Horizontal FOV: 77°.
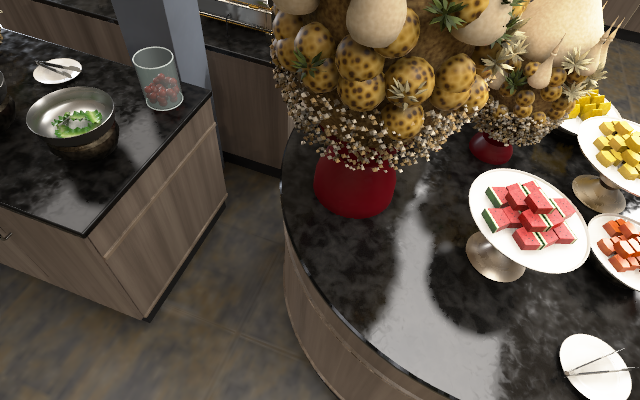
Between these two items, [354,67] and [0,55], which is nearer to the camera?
[354,67]

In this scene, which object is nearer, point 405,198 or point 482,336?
point 482,336

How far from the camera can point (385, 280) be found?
1.248 m

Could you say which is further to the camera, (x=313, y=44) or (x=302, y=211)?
(x=302, y=211)

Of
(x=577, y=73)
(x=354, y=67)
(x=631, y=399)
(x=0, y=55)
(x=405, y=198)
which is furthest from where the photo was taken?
(x=0, y=55)

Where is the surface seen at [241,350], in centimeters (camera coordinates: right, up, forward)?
(-37.4, -71.8, 191.1)

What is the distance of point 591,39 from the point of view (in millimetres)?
1159

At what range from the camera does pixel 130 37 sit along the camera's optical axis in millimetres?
1754

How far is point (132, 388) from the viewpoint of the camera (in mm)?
1776

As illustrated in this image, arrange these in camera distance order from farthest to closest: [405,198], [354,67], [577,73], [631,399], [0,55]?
[0,55], [405,198], [577,73], [631,399], [354,67]

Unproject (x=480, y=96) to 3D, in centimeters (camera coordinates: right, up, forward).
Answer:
(37.6, 24.2, 93.9)

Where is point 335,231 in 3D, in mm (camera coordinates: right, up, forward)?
(52, -106, 1348)

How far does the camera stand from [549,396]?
1.070 m

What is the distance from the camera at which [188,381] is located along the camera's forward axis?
181.0 centimetres

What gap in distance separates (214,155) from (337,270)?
1.063 meters

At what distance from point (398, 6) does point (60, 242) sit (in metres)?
1.361

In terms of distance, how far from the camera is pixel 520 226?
3.672 ft

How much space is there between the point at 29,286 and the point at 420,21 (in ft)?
7.323

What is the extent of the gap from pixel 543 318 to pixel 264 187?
173.9cm

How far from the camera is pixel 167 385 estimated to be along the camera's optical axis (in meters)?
1.794

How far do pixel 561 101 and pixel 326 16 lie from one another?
0.900 metres

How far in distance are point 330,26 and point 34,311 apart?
2.023m

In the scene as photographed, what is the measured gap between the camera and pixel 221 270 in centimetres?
216.3
